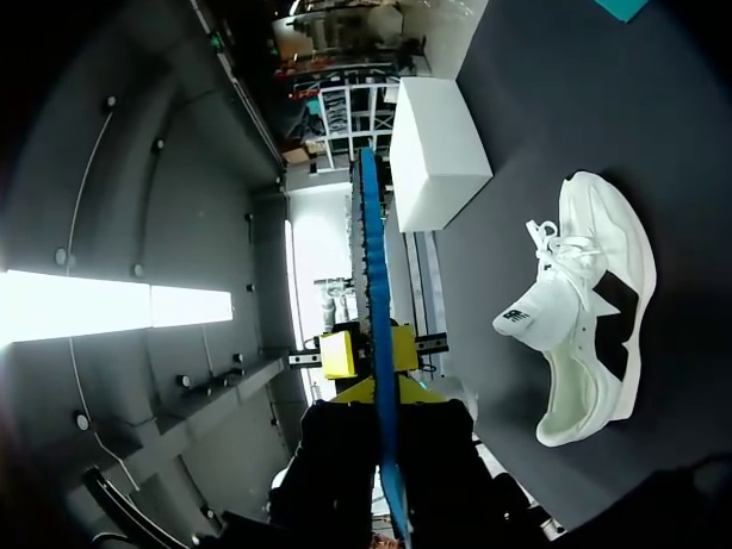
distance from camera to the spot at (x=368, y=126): 13 feet
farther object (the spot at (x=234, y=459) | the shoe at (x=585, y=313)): the spot at (x=234, y=459)
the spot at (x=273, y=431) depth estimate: 14 feet
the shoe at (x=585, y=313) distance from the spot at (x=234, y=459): 14 feet
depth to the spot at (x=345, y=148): 15 feet
